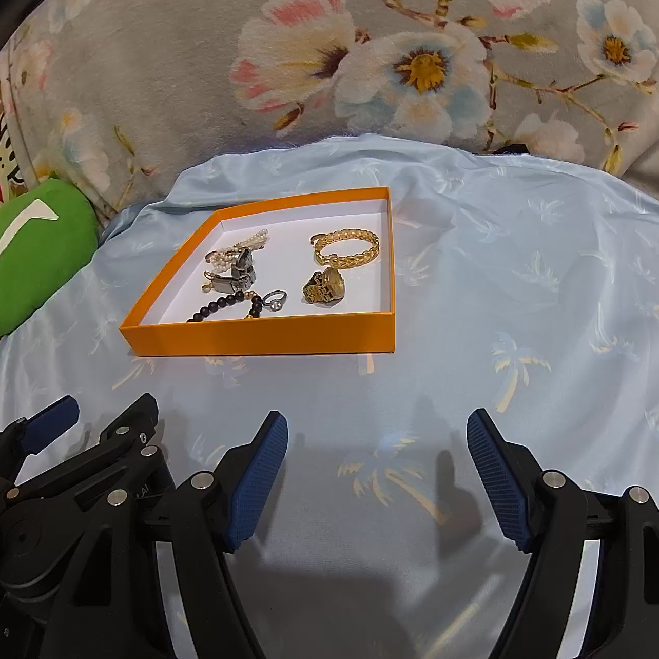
Question: Is the gold watch at 324,289 narrow enough to fit between fingers that open to 59 millimetres?
Options: Yes | No
Answer: Yes

Question: Where the silver watch at 236,276 currently is, that's where the orange box at 267,340 should go; what's the move in the camera's left/right, up/down and forward/back directions?
Options: right by 56 millimetres / up by 55 millimetres / forward by 69 millimetres | left by 56 millimetres / down by 55 millimetres / forward by 69 millimetres | right by 56 millimetres / down by 55 millimetres / forward by 69 millimetres | left by 56 millimetres / up by 55 millimetres / forward by 69 millimetres
Answer: left by 56 millimetres / up by 55 millimetres / forward by 69 millimetres

